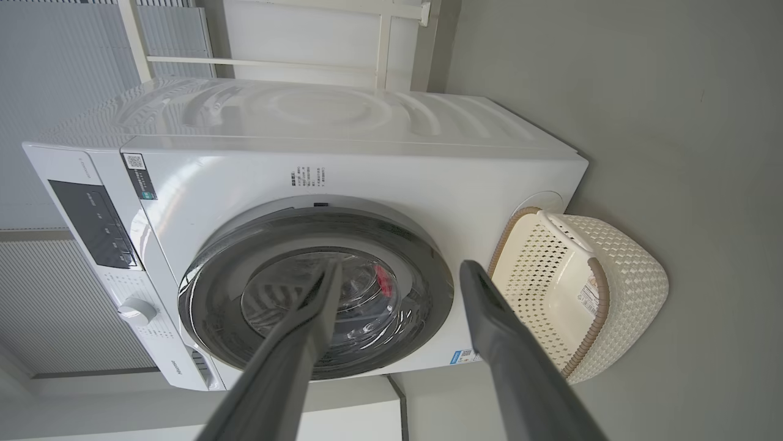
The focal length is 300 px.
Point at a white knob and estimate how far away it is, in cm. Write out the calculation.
Pixel: (135, 312)
Edge pixels: (125, 301), (149, 323)
Apparent size = √((149 − 125)² + (323 − 301)²) = 33 px
True size ≈ 5.5 cm
Depth = focal length × true size ÷ apparent size = 300 × 5.5 ÷ 33 = 50.0 cm
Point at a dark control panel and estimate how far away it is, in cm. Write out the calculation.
Pixel: (91, 223)
Edge pixels: (75, 182), (122, 268)
Apparent size = √((122 − 75)² + (268 − 182)²) = 98 px
True size ≈ 14.7 cm
Depth = focal length × true size ÷ apparent size = 300 × 14.7 ÷ 98 = 45.0 cm
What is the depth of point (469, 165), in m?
0.467
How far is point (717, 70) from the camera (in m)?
0.332
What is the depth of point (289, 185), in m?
0.437
